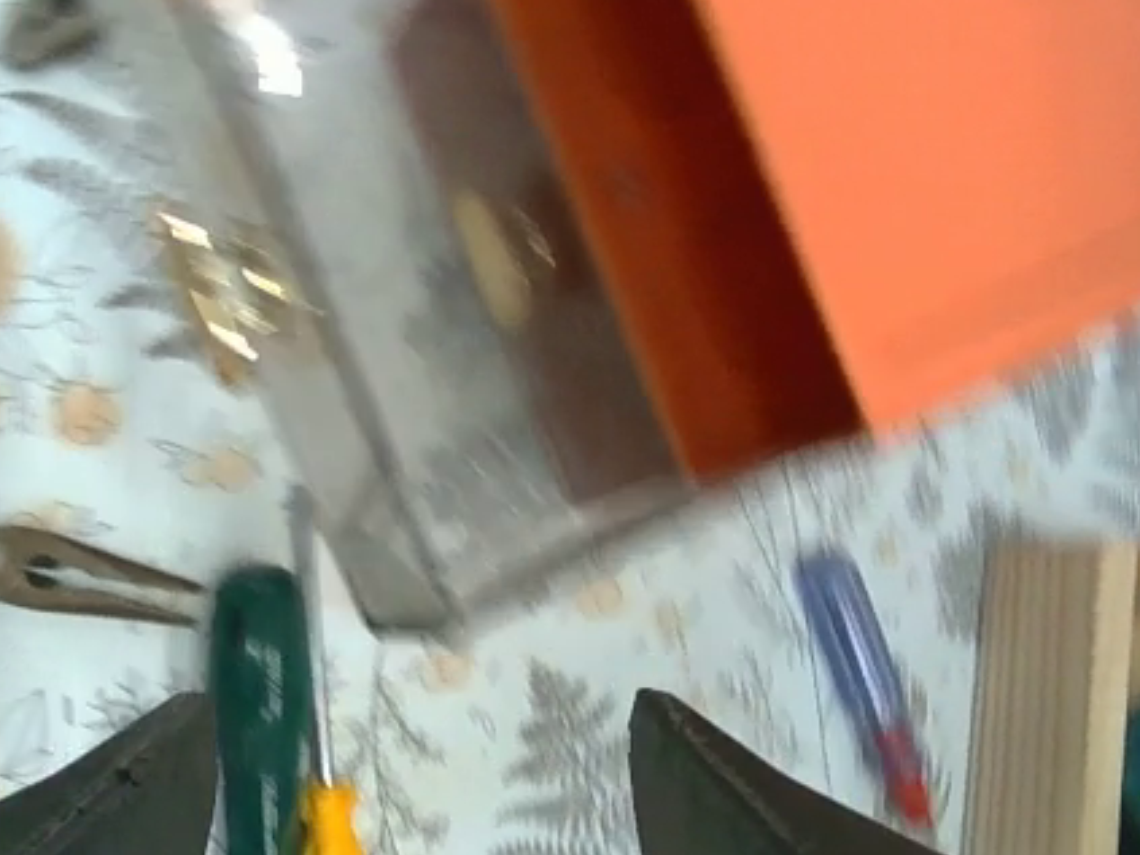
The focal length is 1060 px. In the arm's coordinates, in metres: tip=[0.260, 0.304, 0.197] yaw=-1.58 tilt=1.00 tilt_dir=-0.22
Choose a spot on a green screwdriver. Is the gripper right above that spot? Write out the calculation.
Green screwdriver: pixel (257, 732)
Going straight down, the gripper lands at: (257, 697)
Error right in the picture ~ 0.000 m
Error up in the picture ~ -0.010 m
Picture right, in the arm's axes = (cos(yaw), sin(yaw)) = (cos(-1.58), sin(-1.58)) = (-0.009, -1.000)
Picture up, in the arm's axes = (-sin(yaw), cos(yaw)) = (1.000, -0.009)
Move = error right * picture right + error up * picture up = 0.000 * (-0.009, -1.000) + (-0.010) * (1.000, -0.009) = (-0.010, 0.000) m
Target = tip + move = (0.260, 0.304) + (-0.010, 0.000) = (0.250, 0.304) m
Length of the move = sqrt((-0.010)**2 + 0.000**2) = 0.010 m
Lined up (within 0.02 m)? 0.010 < 0.02, so yes
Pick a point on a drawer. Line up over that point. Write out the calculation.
Drawer: pixel (378, 327)
Going straight down, the gripper lands at: (257, 697)
Error right in the picture ~ 0.039 m
Error up in the picture ~ 0.116 m
Picture right, in the arm's axes = (cos(yaw), sin(yaw)) = (cos(-1.58), sin(-1.58)) = (-0.009, -1.000)
Picture up, in the arm's axes = (-sin(yaw), cos(yaw)) = (1.000, -0.009)
Move = error right * picture right + error up * picture up = 0.039 * (-0.009, -1.000) + 0.116 * (1.000, -0.009) = (0.116, -0.040) m
Target = tip + move = (0.260, 0.304) + (0.116, -0.040) = (0.376, 0.264) m
Length of the move = sqrt(0.116**2 + (-0.040)**2) = 0.123 m
Lined up to begin with (within 0.02 m)? 0.123 >= 0.02, so no
